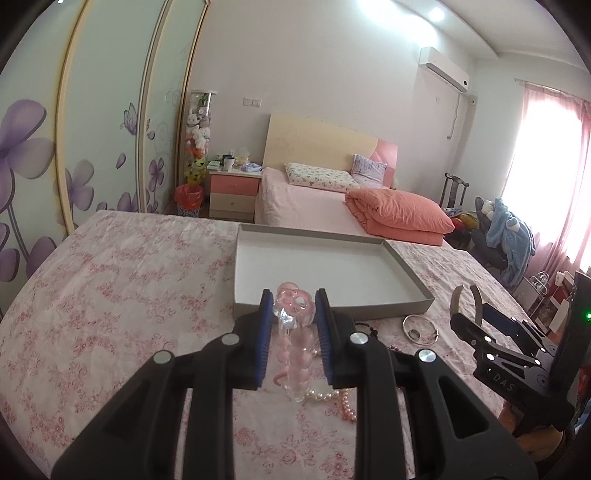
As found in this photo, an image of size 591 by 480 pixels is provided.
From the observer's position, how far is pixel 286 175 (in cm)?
206.5

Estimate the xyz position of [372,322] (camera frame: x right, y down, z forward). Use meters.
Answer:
(0.116, 0.121, 0.310)

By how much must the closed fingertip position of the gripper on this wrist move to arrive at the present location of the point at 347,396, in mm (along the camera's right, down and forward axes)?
(57, 134, 70)

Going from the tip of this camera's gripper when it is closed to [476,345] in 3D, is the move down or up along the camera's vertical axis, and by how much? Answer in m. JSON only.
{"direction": "down", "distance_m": 0.053}

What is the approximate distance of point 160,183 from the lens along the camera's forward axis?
165.1 cm

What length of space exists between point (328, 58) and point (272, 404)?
2.56 metres

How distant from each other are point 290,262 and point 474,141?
3.30 meters

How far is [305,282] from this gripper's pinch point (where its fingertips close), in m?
0.23

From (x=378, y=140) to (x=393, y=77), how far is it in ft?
2.74

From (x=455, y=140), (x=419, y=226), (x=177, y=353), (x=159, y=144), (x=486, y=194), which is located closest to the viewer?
(x=177, y=353)

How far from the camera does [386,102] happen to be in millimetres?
2042

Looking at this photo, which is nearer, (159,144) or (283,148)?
(159,144)

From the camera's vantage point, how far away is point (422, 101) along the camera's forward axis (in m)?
2.07

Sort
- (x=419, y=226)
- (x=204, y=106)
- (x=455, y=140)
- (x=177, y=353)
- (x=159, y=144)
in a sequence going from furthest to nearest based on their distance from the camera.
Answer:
(x=455, y=140) > (x=204, y=106) > (x=159, y=144) > (x=419, y=226) > (x=177, y=353)

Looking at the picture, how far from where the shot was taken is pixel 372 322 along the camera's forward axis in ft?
1.01

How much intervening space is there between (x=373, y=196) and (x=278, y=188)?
727mm

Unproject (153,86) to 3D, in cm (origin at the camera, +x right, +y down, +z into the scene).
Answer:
(-94.5, -103.7, 103.4)

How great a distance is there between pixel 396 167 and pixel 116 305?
2.86m

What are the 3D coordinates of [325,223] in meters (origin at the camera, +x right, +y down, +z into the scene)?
(0.186, -0.105, 1.350)

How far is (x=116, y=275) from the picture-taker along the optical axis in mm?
269

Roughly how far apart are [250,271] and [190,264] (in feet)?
0.33

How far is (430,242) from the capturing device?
1382mm

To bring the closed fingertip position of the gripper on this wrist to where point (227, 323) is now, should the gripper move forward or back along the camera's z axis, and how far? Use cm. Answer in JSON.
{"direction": "forward", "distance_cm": 12.9}

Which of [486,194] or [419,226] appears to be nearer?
[419,226]

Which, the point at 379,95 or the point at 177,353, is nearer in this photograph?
the point at 177,353

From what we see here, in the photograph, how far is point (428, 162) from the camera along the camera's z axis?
2.50 metres

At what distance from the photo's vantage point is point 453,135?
2341 mm
